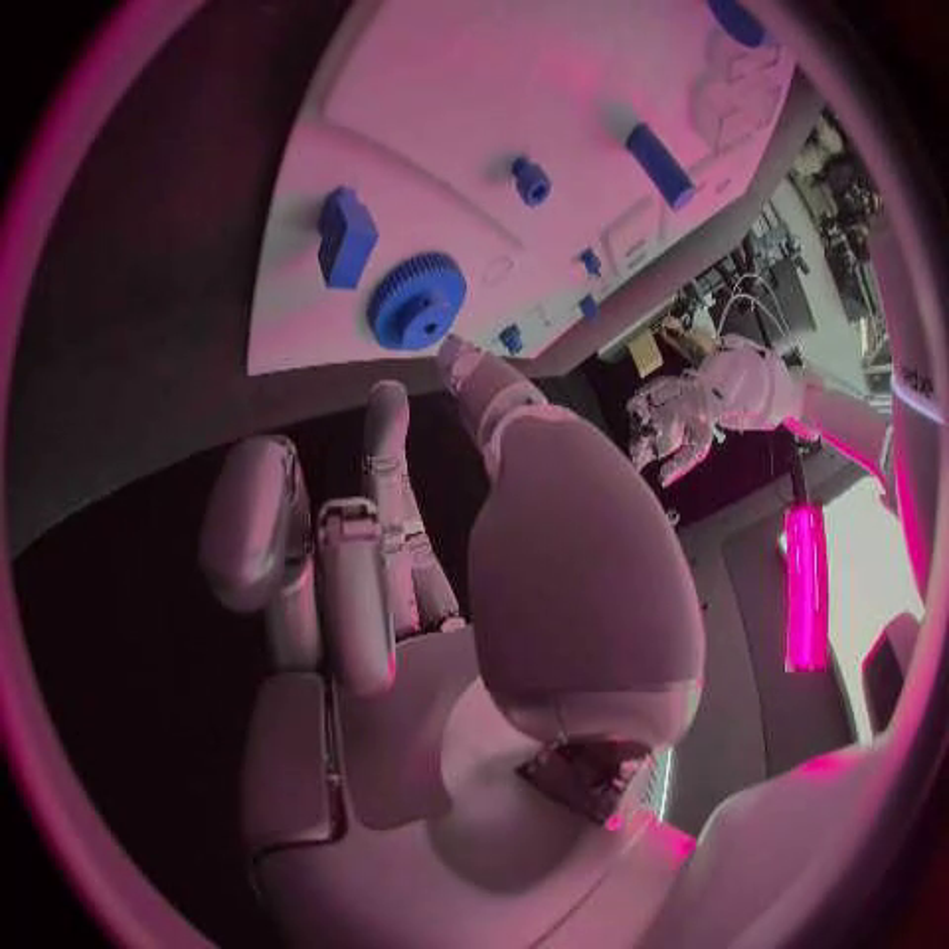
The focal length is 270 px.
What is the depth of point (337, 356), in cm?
15.7
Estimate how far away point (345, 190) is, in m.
0.069
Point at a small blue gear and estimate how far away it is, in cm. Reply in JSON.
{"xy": [416, 305], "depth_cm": 12.9}
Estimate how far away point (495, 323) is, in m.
0.239
